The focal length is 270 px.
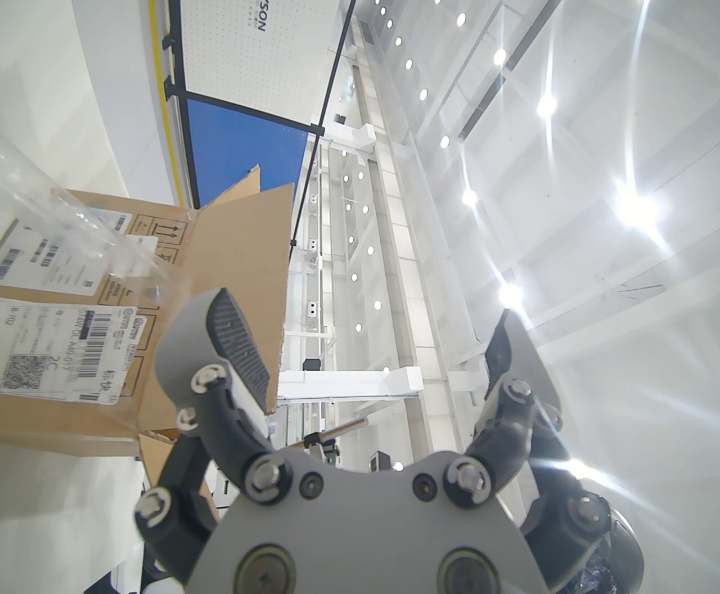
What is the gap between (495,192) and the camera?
451.3cm

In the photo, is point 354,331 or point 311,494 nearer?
point 311,494

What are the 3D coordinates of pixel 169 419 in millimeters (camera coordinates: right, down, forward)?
(-145, 90, 190)

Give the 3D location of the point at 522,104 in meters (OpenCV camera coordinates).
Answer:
(2.399, -2.990, 4.007)

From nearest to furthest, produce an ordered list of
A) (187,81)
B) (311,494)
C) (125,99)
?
(311,494)
(125,99)
(187,81)

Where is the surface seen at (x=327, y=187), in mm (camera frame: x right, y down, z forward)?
(-1225, -3331, 8108)

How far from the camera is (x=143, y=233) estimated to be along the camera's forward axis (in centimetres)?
26.1

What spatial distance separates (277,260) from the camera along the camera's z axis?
0.752ft

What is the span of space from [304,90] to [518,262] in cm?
371.2

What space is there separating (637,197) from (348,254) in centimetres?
605.2

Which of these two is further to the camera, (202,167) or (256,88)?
(202,167)

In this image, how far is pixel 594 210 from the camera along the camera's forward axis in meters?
3.245

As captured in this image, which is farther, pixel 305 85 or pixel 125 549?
pixel 305 85

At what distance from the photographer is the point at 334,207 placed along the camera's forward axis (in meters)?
8.008

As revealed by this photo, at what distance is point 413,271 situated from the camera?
580.5 cm

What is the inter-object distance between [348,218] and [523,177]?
4868 millimetres

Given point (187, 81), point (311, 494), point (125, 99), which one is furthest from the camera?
point (187, 81)

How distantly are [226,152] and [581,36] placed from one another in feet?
15.274

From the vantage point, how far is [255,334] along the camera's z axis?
0.200 metres

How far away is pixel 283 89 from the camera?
1.914m

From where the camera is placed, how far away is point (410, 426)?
17.202ft

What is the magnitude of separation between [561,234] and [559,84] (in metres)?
2.113

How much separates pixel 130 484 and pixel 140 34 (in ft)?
7.224
